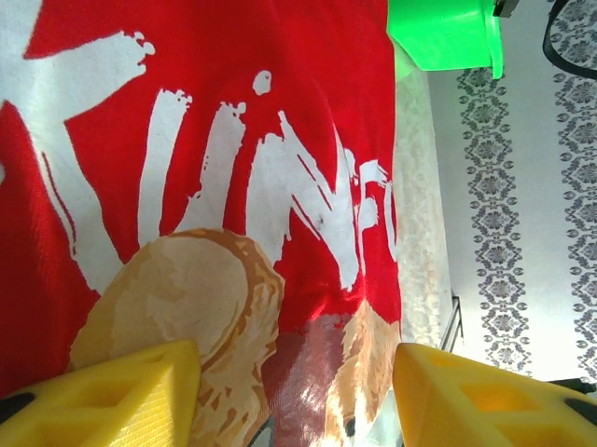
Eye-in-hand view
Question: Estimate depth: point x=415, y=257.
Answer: About 16 inches

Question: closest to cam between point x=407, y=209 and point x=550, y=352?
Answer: Point x=407, y=209

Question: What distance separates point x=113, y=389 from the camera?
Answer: About 3 inches

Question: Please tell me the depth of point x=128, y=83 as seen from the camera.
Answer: About 4 inches

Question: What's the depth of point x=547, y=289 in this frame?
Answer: About 23 inches

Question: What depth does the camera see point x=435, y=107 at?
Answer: About 25 inches

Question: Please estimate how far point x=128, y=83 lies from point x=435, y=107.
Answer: About 25 inches

